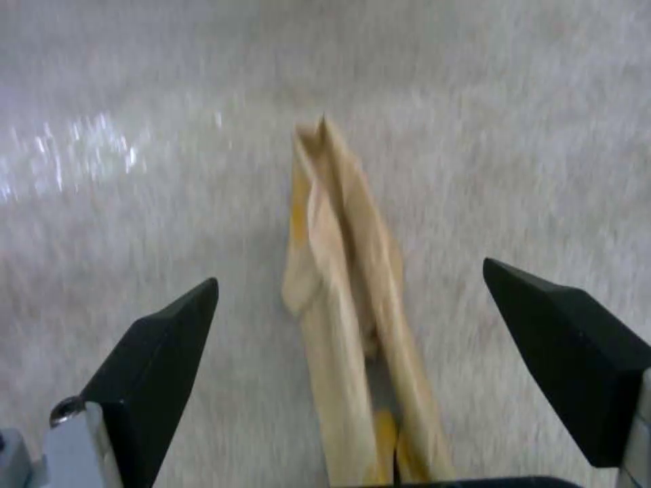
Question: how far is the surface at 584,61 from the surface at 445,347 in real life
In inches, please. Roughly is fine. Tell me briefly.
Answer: Around 11 inches, point to point.

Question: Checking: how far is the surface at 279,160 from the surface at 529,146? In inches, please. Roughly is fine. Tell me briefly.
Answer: Just about 8 inches.

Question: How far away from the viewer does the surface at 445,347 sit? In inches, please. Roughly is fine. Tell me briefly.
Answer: 8 inches or so.

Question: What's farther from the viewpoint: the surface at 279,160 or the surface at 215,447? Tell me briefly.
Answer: The surface at 279,160, I'd say.

